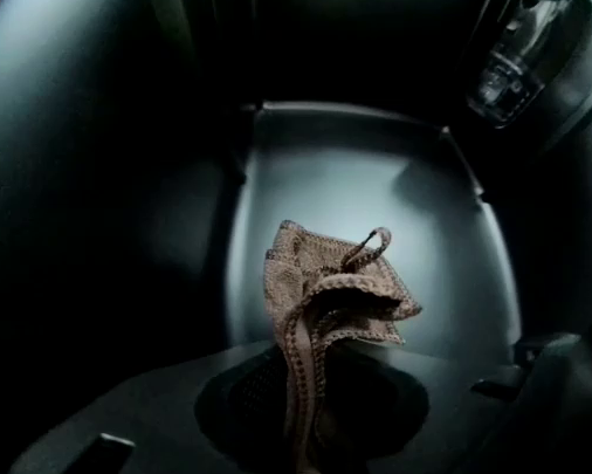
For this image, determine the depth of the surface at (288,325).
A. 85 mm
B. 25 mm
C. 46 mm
A. 85 mm
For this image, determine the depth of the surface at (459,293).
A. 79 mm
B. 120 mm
B. 120 mm
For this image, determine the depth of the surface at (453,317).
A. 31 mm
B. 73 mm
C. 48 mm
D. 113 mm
D. 113 mm
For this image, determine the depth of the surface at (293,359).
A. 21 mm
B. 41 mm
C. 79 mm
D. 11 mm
C. 79 mm
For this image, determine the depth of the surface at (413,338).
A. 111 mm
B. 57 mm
A. 111 mm
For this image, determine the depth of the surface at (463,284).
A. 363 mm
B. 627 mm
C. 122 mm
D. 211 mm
C. 122 mm
